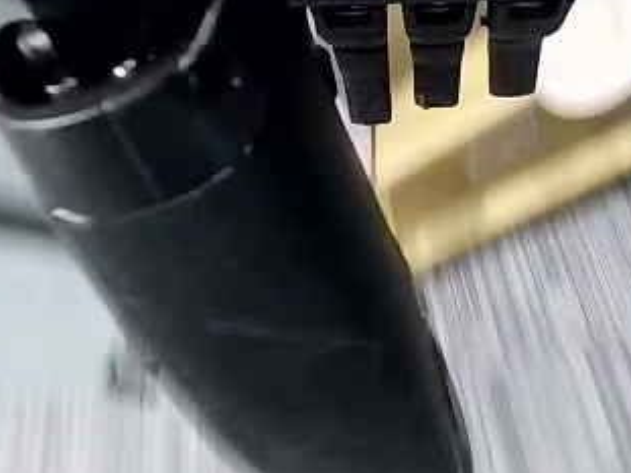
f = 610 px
In this image, the depth of the spot at (317, 427) is roughly 81 millimetres.
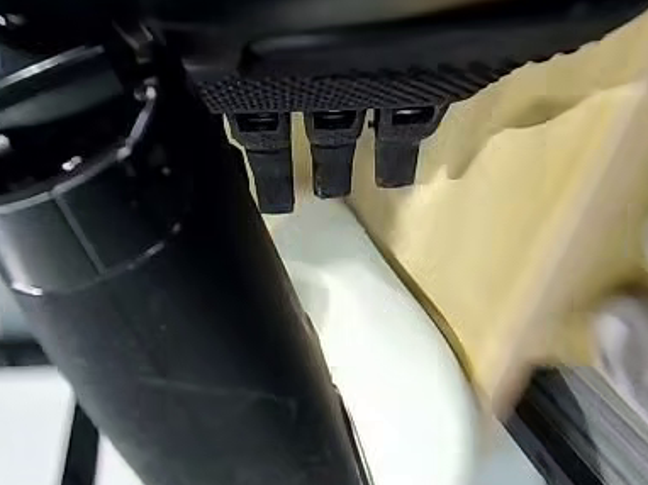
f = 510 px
In this image, the depth of the spot at (73, 387) is roughly 65 millimetres.
